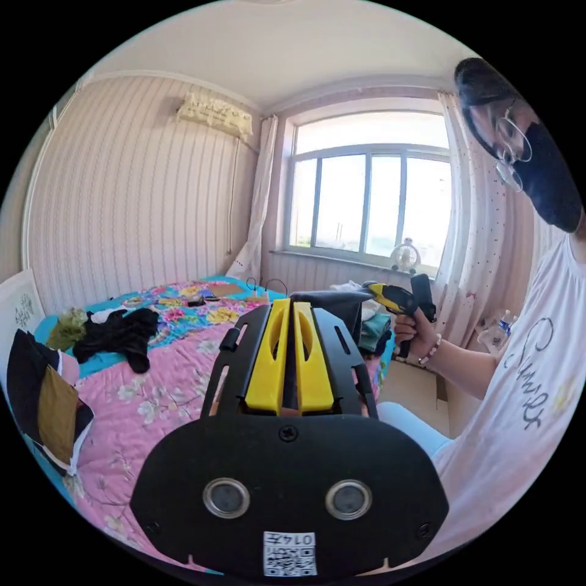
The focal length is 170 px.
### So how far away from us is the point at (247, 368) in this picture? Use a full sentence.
From where the picture was taken, the point at (247, 368) is about 7.1 cm away.

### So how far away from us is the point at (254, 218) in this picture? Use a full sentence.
From where the picture was taken, the point at (254, 218) is about 227.3 cm away.

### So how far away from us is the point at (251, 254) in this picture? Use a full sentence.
From where the picture was taken, the point at (251, 254) is about 239.0 cm away.

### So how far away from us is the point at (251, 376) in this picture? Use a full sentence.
From where the picture was taken, the point at (251, 376) is about 6.9 cm away.

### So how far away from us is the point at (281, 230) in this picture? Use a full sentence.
From where the picture was taken, the point at (281, 230) is about 245.5 cm away.

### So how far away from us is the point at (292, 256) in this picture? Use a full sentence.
From where the picture was taken, the point at (292, 256) is about 233.4 cm away.

